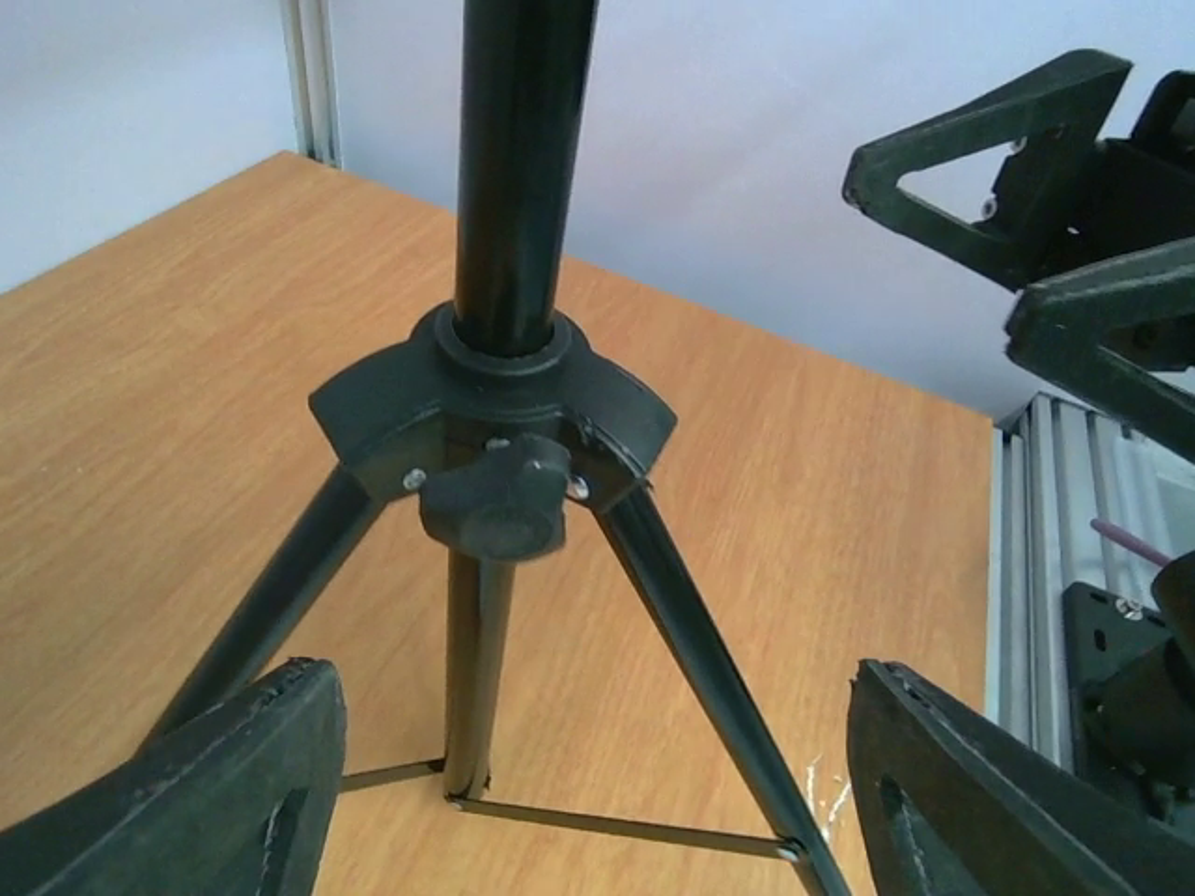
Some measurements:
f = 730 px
Is the 10 mm finger gap too small to fit the round black clamp knob at (495,508)? (Y/N) Answer: Y
How do I get the tripod leg at (338,518) to the location of the round black clamp knob at (495,508)? Answer in camera directions: left/right, up/down, forward/back. Answer: right: 33 mm, up: 4 mm and back: 23 mm
